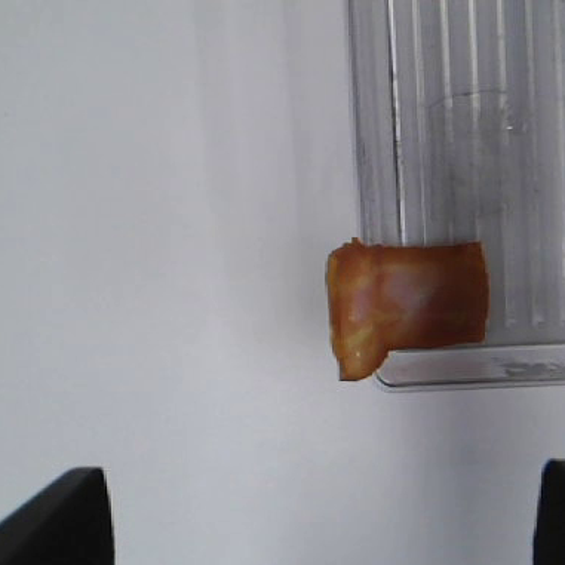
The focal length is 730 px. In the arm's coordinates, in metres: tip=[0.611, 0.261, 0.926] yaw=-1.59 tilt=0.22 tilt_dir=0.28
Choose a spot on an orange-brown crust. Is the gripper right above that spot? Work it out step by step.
Orange-brown crust: at (395, 297)
Spot straight below the gripper: (338, 371)
Offset right in the picture ≈ 0.022 m
Offset up in the picture ≈ 0.015 m
Picture right, in the arm's axes = (cos(yaw), sin(yaw)) = (cos(-1.59), sin(-1.59)) = (-0.019, -1.000)
Picture up, in the arm's axes = (-sin(yaw), cos(yaw)) = (1.000, -0.019)
Move = offset right · picture right + offset up · picture up = 0.022 · (-0.019, -1.000) + 0.015 · (1.000, -0.019) = (0.015, -0.022) m
New position = tip + move = (0.611, 0.261) + (0.015, -0.022) = (0.626, 0.239) m
Length of the move = √(0.015² + (-0.022)²) = 0.027 m
Lined up (within 0.02 m)? 0.027 ≥ 0.02, so no
